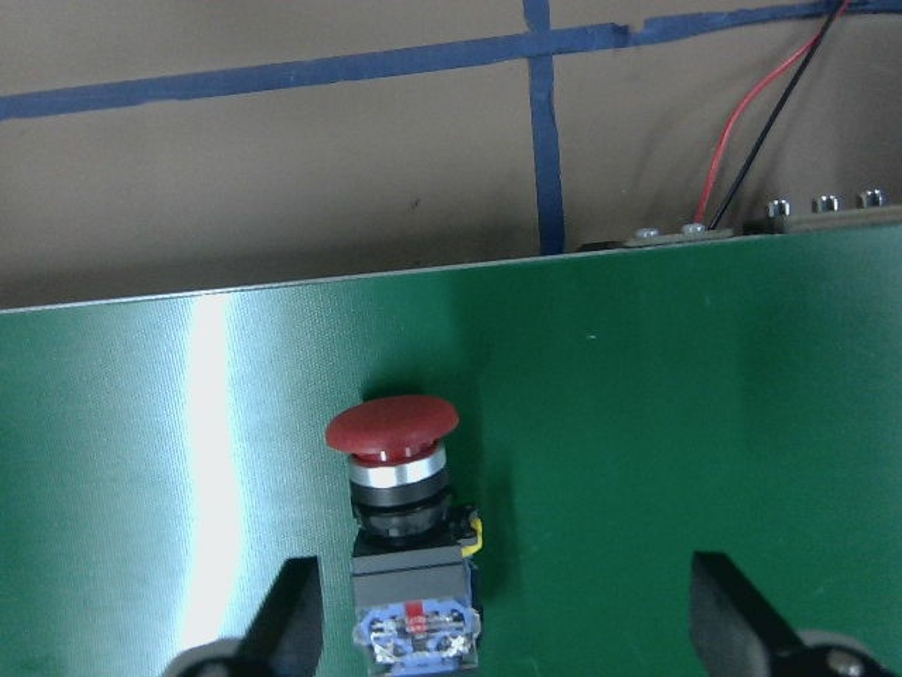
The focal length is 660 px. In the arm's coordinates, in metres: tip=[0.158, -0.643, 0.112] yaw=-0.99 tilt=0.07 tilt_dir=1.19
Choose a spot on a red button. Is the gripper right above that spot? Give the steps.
Red button: at (386, 430)
Spot straight below the gripper: (497, 508)
Error right in the image ≈ -0.031 m
Error up in the image ≈ 0.031 m
Image right, in the arm's axes = (cos(yaw), sin(yaw)) = (cos(-0.99), sin(-0.99)) = (0.549, -0.836)
Image up, in the arm's axes = (-sin(yaw), cos(yaw)) = (0.836, 0.549)
Move = error right × image right + error up × image up = -0.031 × (0.549, -0.836) + 0.031 × (0.836, 0.549) = (0.009, 0.043) m
New position = tip + move = (0.158, -0.643) + (0.009, 0.043) = (0.167, -0.600) m
Length of the move = √(0.009² + 0.043²) = 0.044 m
Lined up (within 0.02 m)? 0.044 ≥ 0.02, so no
